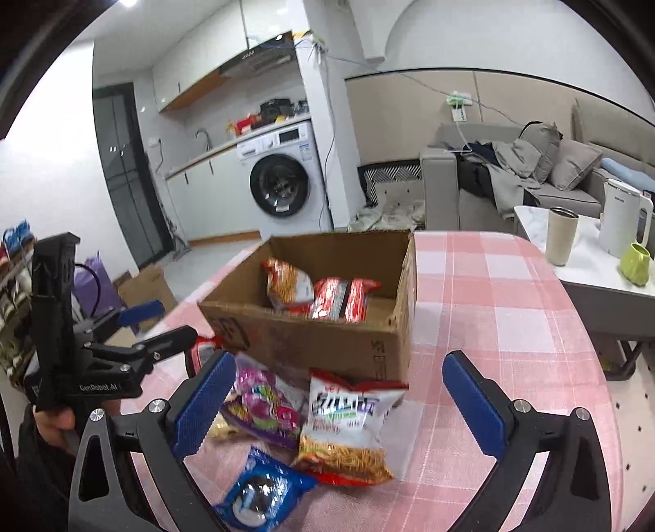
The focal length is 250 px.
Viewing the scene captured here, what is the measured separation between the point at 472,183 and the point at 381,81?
3.952 ft

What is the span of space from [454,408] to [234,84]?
296.5 cm

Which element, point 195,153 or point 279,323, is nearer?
point 279,323

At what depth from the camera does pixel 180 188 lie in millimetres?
2211

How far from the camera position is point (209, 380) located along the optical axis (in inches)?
3.14

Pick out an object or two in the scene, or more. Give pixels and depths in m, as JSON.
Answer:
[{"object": "purple pack", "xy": [265, 409], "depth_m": 0.176}, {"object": "noodle bag", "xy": [347, 430], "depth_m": 0.163}, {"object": "worktop", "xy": [511, 326], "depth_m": 0.263}]

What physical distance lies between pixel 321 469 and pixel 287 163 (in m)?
1.839

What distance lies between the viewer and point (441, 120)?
1.552 m

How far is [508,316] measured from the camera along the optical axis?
27.9 cm

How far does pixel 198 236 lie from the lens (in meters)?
2.526

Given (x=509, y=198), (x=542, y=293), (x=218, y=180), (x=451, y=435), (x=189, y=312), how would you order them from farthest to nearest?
(x=218, y=180)
(x=509, y=198)
(x=189, y=312)
(x=542, y=293)
(x=451, y=435)

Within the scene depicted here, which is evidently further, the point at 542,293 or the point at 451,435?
the point at 542,293

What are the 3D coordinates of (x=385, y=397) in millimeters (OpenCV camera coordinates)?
(37, 90, 178)

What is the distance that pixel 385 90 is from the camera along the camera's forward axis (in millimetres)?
1560

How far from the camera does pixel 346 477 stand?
150mm

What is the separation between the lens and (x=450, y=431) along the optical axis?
18.2 centimetres

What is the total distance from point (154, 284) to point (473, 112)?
262.5cm

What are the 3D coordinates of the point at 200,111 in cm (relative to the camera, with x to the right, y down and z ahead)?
(-160.3, -199.3, 209.0)
